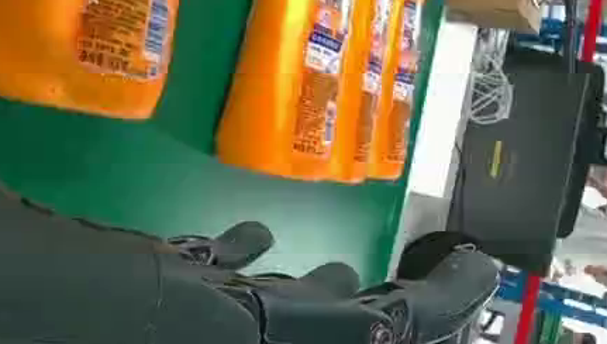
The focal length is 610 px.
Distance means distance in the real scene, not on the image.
Operator: Between the spot at (130,212) and the spot at (579,113), what's the distance? Tell me briefly.
Robot: ~880 mm
Operator: Now determine: the spot at (378,257) or the spot at (579,113), which is farther from the camera? Tell me briefly.
Robot: The spot at (579,113) is more distant.
Operator: depth check: the spot at (354,192) beyond the spot at (151,127)?
Robot: Yes
Operator: Depth of the spot at (278,216) from the viewer? Tell me briefly.
Robot: It's roughly 561 mm from the lens.
Operator: From this vantage point, how far off is the spot at (130,212)? Tell me briefly.
Robot: It's 391 mm away.
Operator: Quick one: depth of the spot at (127,212)? Tell me briefly.
Robot: 388 mm from the camera.
